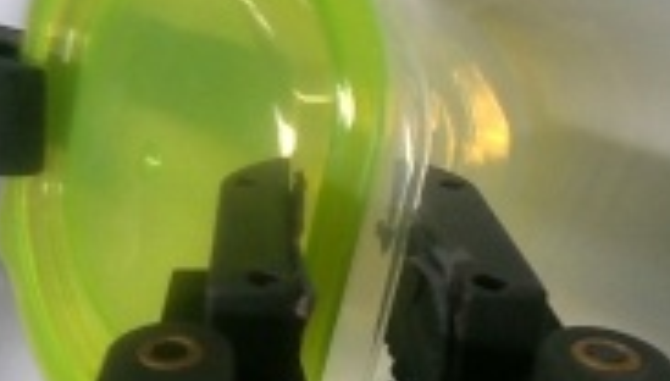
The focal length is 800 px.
Q1. What is the distance between the spot at (466, 379) and the spot at (42, 159), measured point to point? Use metres. Answer in a sentence.
A1. A straight line from the spot at (466, 379) to the spot at (42, 159) would be 0.12m long.

Q2. I'd like the distance from the camera to the spot at (433, 9). Use metres. Answer in a sentence.
A2. The distance from the camera to the spot at (433, 9) is 0.18m.

Q3. Which one is more in the foreground, the spot at (466, 379) or the spot at (151, 82)? Answer in a sentence.
A3. Comparing the spot at (466, 379) with the spot at (151, 82), the nearer to the camera is the spot at (466, 379).

Q4. I'd like to know the distance between the spot at (554, 203) and the spot at (115, 45). Use metres. Answer in a sentence.
A4. The real-world distance between the spot at (554, 203) and the spot at (115, 45) is approximately 0.09m.

